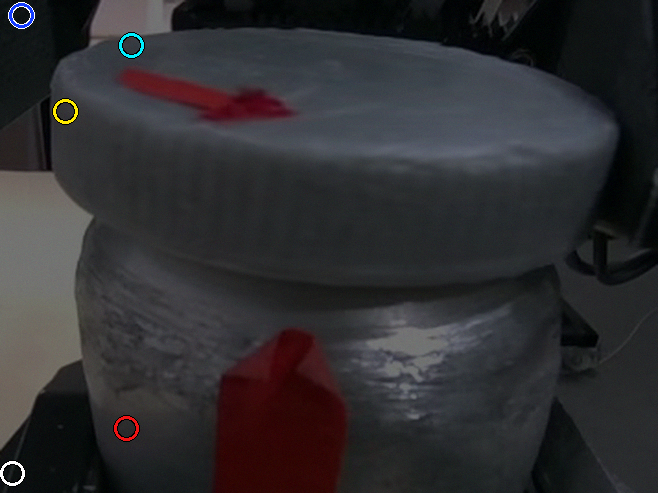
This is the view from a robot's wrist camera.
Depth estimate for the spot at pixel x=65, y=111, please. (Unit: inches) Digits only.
2.3
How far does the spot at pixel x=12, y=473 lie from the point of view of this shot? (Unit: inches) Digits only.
2.5
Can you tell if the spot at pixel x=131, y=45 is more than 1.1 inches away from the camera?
Yes
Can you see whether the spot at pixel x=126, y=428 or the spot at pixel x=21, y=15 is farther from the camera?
spot at pixel x=21, y=15
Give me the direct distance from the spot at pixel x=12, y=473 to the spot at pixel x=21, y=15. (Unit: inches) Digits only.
2.3
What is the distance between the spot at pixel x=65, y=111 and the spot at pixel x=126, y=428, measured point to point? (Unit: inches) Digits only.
1.1
